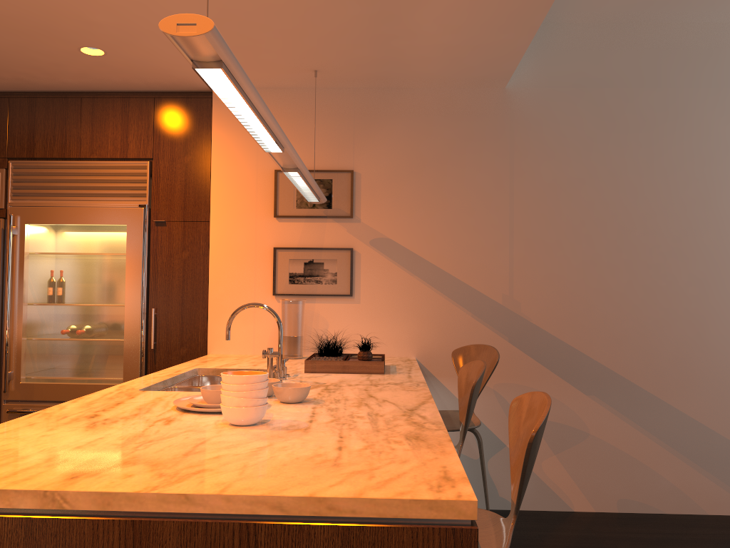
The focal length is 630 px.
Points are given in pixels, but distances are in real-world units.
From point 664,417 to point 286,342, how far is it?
7.62ft

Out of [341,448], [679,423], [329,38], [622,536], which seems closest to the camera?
[341,448]

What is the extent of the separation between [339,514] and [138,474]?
45cm

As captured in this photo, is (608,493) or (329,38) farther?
(608,493)

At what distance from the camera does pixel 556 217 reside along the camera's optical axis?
389cm

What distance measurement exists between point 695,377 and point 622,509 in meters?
0.91

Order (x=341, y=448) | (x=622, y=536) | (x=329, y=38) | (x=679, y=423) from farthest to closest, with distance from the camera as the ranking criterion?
(x=679, y=423) → (x=622, y=536) → (x=329, y=38) → (x=341, y=448)

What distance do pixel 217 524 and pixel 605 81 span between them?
3637mm

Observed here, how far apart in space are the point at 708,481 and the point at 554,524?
1.02 m

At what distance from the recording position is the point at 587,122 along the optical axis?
12.8ft

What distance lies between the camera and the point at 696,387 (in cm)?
383

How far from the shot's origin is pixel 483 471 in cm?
301

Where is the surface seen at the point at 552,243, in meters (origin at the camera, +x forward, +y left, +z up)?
(3.89, -1.15, 0.19)

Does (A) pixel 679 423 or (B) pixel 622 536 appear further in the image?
(A) pixel 679 423

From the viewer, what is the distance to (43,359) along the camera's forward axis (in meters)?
4.02

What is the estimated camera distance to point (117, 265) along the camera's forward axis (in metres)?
4.02

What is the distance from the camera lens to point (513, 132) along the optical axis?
392cm

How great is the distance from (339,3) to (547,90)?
5.47 feet

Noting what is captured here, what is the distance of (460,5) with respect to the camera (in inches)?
111

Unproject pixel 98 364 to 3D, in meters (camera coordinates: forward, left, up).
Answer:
(4.01, 1.69, -0.58)

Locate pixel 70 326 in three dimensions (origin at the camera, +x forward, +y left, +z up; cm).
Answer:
(402, 187, -33)

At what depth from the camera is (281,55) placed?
3438mm

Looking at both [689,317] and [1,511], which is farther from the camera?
[689,317]
